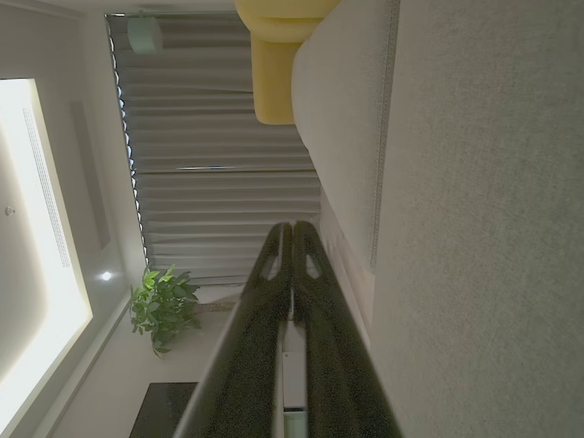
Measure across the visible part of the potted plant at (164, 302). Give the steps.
True size ≈ 71.8 cm
Edges: (163, 275), (166, 352)
Size in pixels = √((166 − 163)² + (352 − 275)²) = 77 px
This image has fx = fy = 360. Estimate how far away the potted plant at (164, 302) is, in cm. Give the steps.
Distance from the camera = focal length × true size / size in pixels = 360 × 71.8 / 77 = 335.7 cm
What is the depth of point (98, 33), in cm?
325.5
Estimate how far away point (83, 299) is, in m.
3.253
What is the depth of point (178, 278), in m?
3.488
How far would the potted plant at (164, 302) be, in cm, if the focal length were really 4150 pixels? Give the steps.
Distance from the camera = focal length × true size / size in pixels = 4150 × 71.8 / 77 = 3869.7 cm
